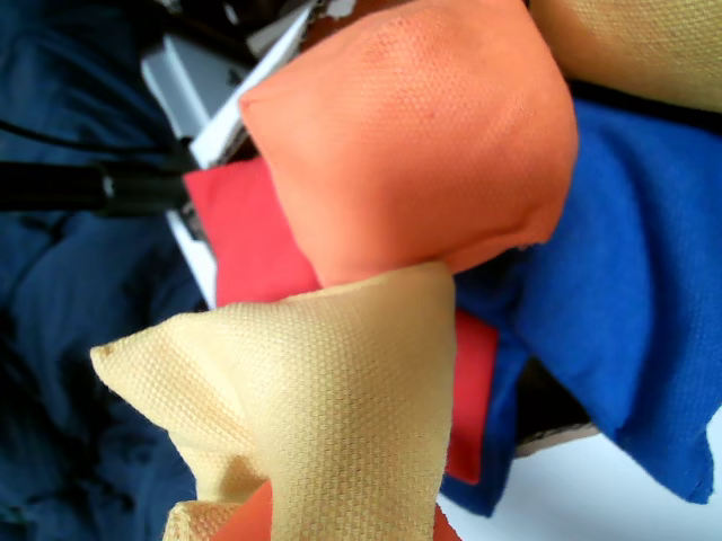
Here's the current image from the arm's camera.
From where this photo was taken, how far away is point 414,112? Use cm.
Roughly 6.9 cm.

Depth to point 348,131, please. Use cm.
The depth is 7.2 cm.

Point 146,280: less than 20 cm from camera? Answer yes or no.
No.

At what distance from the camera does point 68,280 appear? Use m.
The camera is 0.404 m from point 68,280.

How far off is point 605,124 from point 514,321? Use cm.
I'd say 5.2 cm.

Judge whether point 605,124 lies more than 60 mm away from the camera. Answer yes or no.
Yes.

